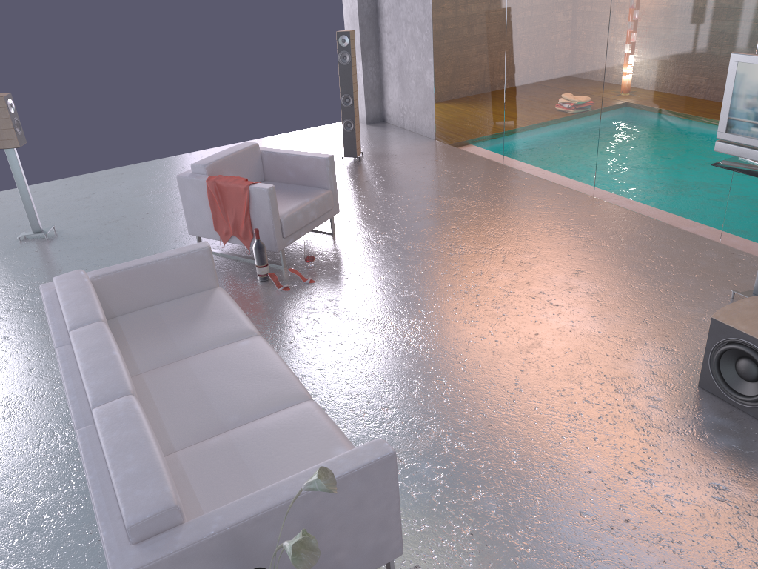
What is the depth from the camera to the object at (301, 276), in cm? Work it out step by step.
Opposite edges: (288, 268), (314, 283)
Real span across the view ≈ 23.6 cm
Span in pixels = √((314 − 288)² + (283 − 268)²) = 30 px
Focal length ≈ 660 px
Depth = focal length × real span / span in pixels = 660 × 23.6 / 30 = 519.2 cm
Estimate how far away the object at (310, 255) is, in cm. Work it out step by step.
Opposite edges: (305, 240), (312, 266)
Real span across the view ≈ 22.1 cm
Span in pixels = √((312 − 305)² + (266 − 240)²) = 27 px
Depth = focal length × real span / span in pixels = 660 × 22.1 / 27 = 540.2 cm
